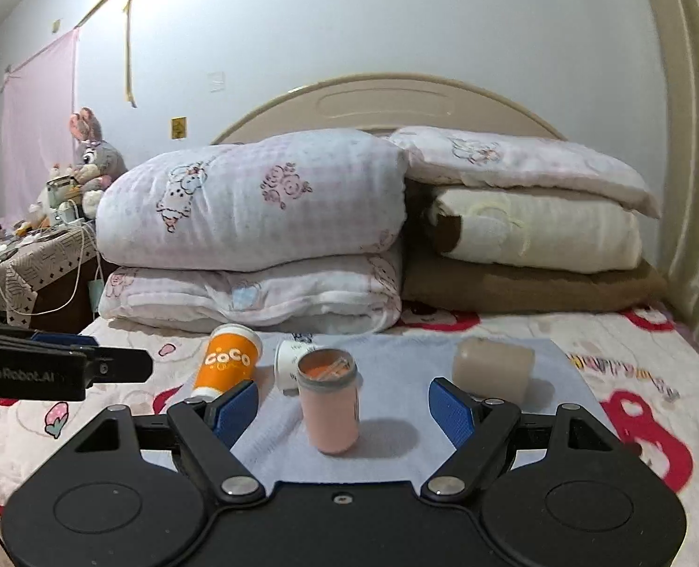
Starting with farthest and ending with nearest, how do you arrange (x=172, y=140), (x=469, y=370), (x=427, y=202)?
1. (x=172, y=140)
2. (x=427, y=202)
3. (x=469, y=370)

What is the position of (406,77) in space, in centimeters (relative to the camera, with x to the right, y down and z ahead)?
(17.7, -63.1, 92.3)

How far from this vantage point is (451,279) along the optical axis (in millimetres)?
678

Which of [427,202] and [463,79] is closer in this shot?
[427,202]

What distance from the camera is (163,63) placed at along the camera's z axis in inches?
42.07

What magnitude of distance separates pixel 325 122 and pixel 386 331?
0.720 metres

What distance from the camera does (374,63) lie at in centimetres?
98.4

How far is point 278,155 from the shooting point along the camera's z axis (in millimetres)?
568

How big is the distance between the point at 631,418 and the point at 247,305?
0.690 m

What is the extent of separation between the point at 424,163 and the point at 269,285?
1.220 ft

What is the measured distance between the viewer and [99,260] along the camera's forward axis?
1122 millimetres

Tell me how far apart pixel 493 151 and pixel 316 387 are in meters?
0.579

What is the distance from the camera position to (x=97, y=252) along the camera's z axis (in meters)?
1.136

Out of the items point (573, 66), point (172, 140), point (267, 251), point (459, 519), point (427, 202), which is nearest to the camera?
point (459, 519)

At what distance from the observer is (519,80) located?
909 mm

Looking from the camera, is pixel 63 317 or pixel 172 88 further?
pixel 172 88

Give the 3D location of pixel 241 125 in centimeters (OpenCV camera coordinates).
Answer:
(-35.4, -53.6, 104.4)

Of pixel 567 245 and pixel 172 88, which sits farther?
pixel 172 88

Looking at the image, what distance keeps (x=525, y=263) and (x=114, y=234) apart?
0.834 m

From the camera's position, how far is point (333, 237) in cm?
57.9

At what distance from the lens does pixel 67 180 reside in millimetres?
1130

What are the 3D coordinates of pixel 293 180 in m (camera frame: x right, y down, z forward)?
(-0.089, -0.167, 0.542)

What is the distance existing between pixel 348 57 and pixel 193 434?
121.3 centimetres
